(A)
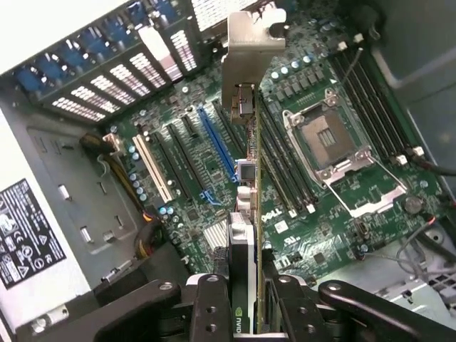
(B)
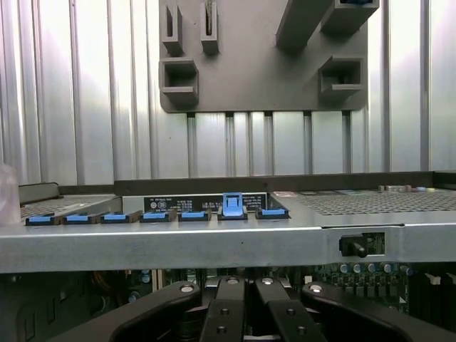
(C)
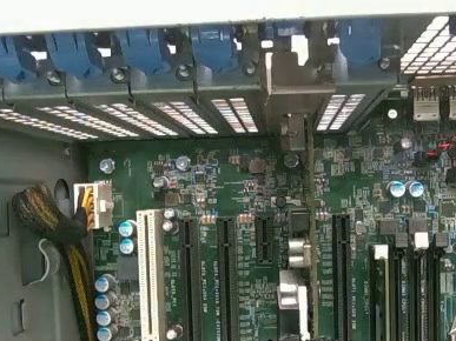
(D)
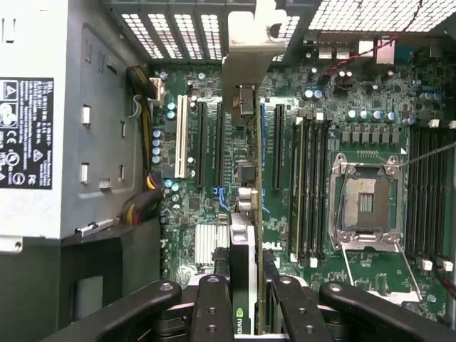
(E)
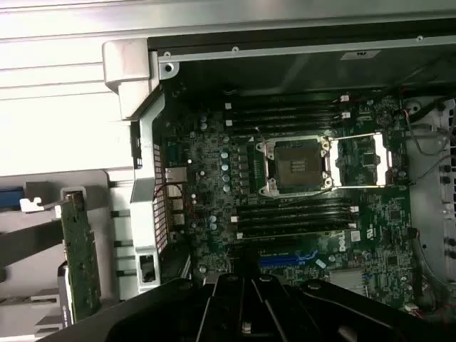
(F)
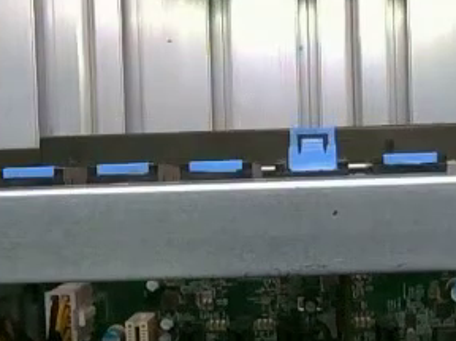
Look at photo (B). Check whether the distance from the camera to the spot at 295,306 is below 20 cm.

Yes

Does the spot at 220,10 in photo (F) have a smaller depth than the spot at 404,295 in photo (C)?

No

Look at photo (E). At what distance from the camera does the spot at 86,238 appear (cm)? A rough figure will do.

33 cm

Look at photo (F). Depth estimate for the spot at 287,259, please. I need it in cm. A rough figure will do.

11 cm

